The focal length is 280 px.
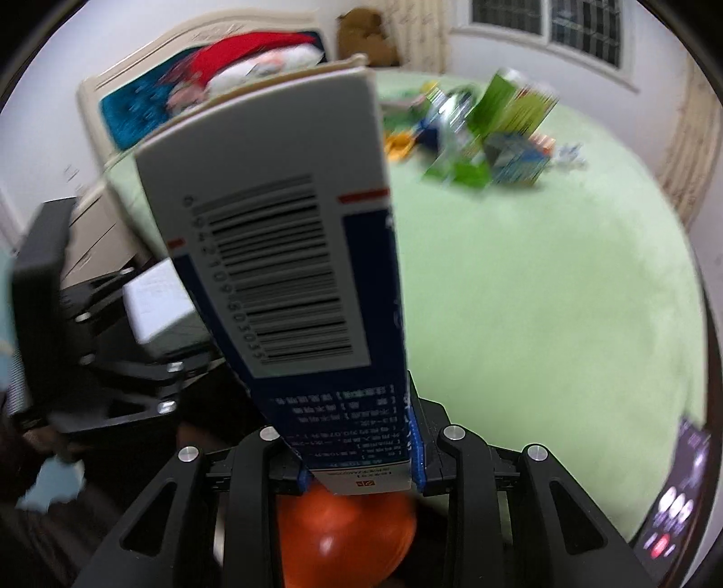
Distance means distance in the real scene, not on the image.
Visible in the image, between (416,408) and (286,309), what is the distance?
2.75 inches

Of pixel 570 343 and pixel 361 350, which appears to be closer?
pixel 361 350

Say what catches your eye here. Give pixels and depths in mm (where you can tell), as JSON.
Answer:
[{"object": "silver carton", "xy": [156, 312]}, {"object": "tall blue-and-white box", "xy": [289, 253], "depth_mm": 37}, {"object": "headboard", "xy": [149, 82]}, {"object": "phone", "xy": [678, 498]}, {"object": "orange round container", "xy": [344, 529]}]

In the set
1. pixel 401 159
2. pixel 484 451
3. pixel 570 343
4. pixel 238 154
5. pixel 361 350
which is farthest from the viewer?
pixel 401 159

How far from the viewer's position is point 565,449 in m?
0.103

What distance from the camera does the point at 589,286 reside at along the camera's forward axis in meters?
0.161

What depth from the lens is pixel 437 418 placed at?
3.53 inches

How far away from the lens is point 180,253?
1.38 inches

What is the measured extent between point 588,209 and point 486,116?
158 millimetres

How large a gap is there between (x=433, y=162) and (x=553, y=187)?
15.5 centimetres

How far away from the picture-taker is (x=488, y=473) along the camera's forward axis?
2.43 inches

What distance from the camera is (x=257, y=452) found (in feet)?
0.239

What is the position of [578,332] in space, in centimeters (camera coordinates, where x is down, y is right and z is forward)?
(1.2, 14.0, 14.1)

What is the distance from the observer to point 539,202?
23.1 centimetres

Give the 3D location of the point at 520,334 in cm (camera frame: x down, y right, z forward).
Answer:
(1.2, 9.4, 14.6)

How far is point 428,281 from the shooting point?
0.178 metres

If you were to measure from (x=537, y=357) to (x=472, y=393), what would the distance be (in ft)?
0.153

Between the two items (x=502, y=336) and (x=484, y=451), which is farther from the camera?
(x=502, y=336)
